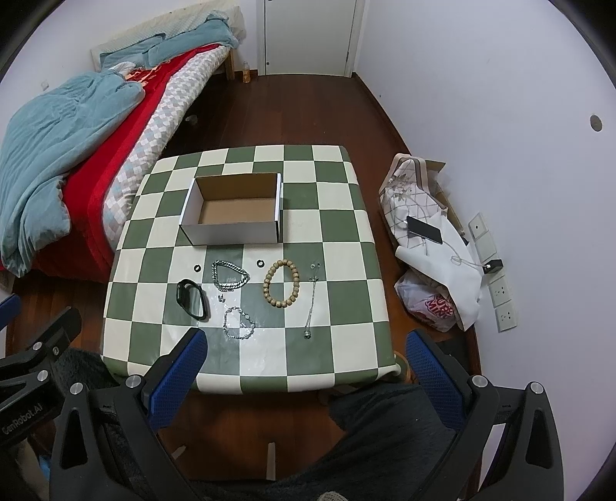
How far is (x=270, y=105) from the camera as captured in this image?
1452mm

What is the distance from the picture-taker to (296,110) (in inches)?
56.01

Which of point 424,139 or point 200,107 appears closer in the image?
point 424,139

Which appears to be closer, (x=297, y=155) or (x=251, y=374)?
(x=251, y=374)

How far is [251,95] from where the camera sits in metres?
1.532

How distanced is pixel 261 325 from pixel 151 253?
27.7 cm

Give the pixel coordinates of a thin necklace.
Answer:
[312, 298]

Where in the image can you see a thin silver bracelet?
(239, 323)

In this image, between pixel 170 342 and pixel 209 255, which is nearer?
pixel 170 342

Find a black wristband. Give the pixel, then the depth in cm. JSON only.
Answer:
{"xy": [192, 298], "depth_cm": 38.5}

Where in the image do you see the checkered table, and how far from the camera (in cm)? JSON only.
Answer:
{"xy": [339, 269], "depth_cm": 42.8}

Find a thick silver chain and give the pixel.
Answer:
[229,276]

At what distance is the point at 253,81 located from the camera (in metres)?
1.676

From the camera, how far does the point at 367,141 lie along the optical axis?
1.313 metres

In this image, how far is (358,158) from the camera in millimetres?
1219

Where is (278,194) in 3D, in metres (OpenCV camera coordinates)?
(-0.050, -0.119, 0.406)

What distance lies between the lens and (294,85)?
1650 mm

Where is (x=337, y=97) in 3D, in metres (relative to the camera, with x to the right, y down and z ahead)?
(0.252, -1.336, 1.581)

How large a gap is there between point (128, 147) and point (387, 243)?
1.059 m

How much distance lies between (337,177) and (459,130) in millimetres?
688

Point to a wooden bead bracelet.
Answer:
(280, 283)

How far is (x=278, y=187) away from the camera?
0.414 m

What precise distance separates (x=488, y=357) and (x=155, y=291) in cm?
104.6
